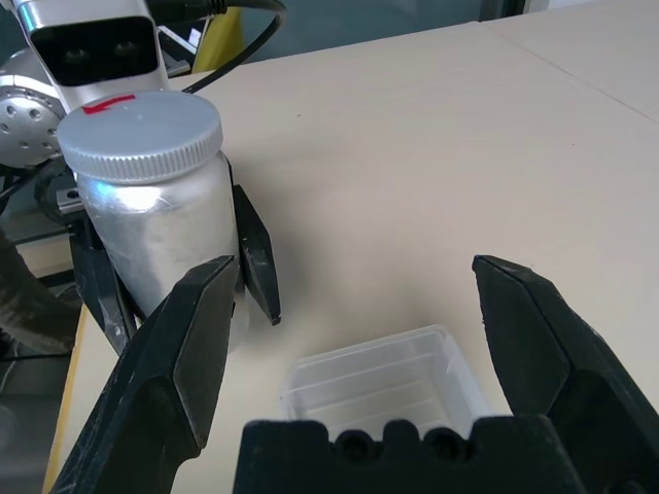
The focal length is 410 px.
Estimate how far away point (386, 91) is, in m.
0.523
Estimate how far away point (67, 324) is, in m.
0.956
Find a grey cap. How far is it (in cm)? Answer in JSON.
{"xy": [142, 136], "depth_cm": 12.6}
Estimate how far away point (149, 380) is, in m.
0.072
